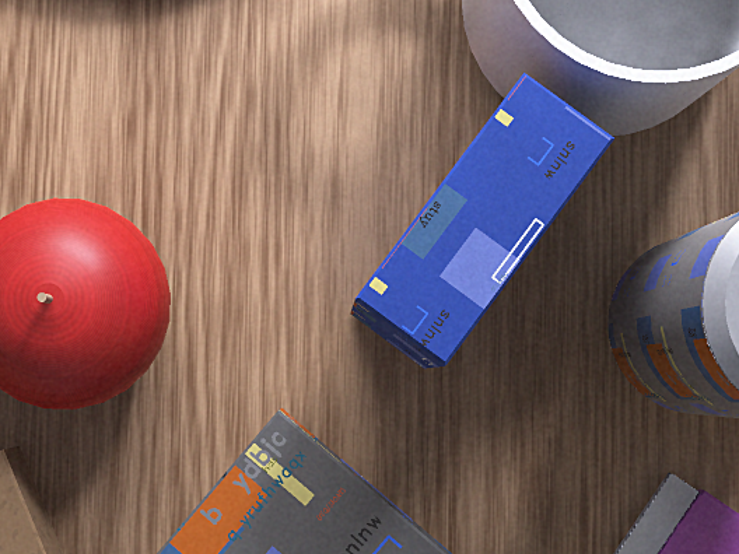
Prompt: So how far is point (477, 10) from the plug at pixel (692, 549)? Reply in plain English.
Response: The straight-line distance between point (477, 10) and the plug at pixel (692, 549) is 6.7 inches.

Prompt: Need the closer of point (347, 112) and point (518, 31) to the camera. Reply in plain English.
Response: Depth-wise, of point (347, 112) and point (518, 31), the nearer is point (518, 31).

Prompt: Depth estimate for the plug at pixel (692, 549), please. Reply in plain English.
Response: The distance between the lens and the plug at pixel (692, 549) is 19.3 inches.

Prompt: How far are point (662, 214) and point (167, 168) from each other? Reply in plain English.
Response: Straight-line distance, point (662, 214) to point (167, 168): 6.0 inches.

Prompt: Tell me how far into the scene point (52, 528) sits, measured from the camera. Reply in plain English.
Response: In this image, the depth of point (52, 528) is roughly 19.4 inches.

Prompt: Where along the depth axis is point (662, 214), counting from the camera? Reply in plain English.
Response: The photo places point (662, 214) at a depth of 19.9 inches.

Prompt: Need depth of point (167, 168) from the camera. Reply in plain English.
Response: Point (167, 168) appears at a camera distance of 19.8 inches.

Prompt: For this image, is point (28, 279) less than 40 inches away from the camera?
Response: Yes

